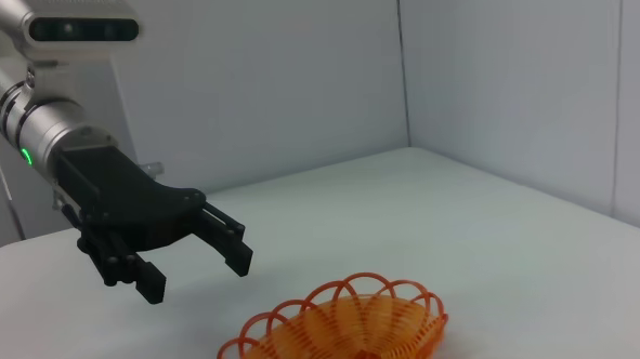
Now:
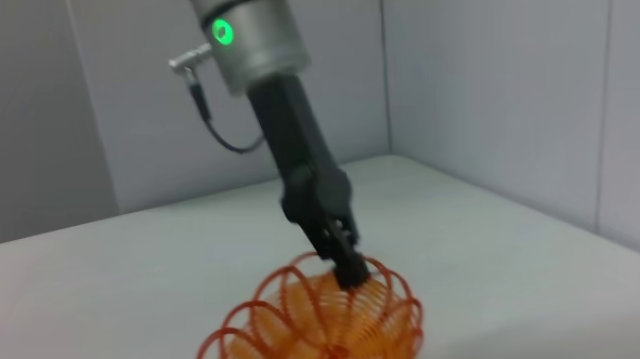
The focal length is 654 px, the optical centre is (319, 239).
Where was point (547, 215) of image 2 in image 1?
[564, 201]
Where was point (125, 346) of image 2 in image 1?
[162, 328]
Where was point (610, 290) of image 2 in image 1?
[626, 268]
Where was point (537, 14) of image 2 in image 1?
[551, 5]
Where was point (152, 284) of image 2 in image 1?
[183, 272]
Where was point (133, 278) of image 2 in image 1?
[165, 266]
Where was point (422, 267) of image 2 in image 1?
[443, 251]
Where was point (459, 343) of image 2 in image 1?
[481, 319]
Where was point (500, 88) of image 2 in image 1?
[516, 78]
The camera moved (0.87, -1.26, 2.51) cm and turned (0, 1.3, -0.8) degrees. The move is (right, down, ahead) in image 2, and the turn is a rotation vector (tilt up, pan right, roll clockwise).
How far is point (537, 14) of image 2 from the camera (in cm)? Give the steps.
Same point in image 1: (551, 5)
Lens distortion: small
With the camera's turn undone = (551, 5) rotated by (0, -1.3, 0.8) degrees = (538, 10)
Parallax in y = 10 - 14 = -4 px, too small to triangulate
Depth by eye ≈ 62.6 cm
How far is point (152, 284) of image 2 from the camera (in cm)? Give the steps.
Same point in image 1: (183, 272)
Lens distortion: small
With the camera's turn undone = (183, 272) rotated by (0, -1.3, 0.8) degrees = (167, 270)
Parallax in x = 167 - 152 = 15 px
Pixels from centre = 167 - 319 = -152 px
Depth = (focal length × move right - pixels from centre × move ahead) / parallax = (654 × 0.87 - (-152) × 2.51) / 15 = (568.98 - (-381.52)) / 15 = 950.5 / 15 = 63.4 cm
